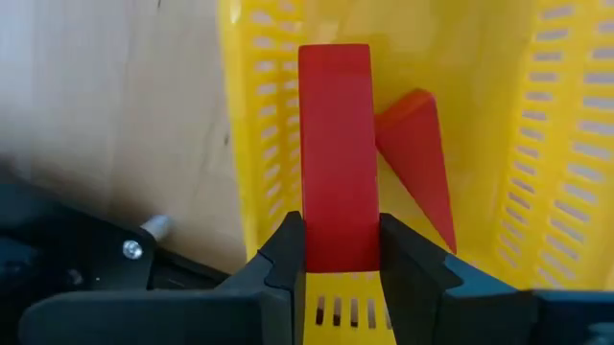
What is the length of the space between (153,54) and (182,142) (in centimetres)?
4.0

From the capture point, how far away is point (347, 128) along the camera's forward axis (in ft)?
0.308

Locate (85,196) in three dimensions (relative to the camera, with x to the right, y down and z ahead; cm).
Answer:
(-11.4, 1.1, 15.6)

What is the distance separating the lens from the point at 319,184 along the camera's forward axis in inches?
3.65

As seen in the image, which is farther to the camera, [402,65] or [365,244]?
[402,65]

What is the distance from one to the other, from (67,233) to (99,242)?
0.016m

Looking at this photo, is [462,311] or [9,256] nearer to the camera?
[462,311]

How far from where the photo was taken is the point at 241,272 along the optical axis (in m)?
0.066

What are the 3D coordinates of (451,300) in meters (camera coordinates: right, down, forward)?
(0.025, 0.022, 0.054)

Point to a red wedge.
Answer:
(417, 158)

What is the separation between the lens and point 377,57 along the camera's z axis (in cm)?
13.0

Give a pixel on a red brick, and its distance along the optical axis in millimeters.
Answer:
(336, 154), 93 millimeters

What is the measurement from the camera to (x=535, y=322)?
1.42 inches

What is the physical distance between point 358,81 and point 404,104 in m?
0.041

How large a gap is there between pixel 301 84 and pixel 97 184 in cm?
12.4

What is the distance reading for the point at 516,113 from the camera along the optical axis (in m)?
0.131

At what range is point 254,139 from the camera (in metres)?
0.095

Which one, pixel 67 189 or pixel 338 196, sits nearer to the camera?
pixel 338 196

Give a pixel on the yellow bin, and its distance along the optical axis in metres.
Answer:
[480, 144], 0.135 metres

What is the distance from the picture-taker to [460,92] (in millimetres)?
130
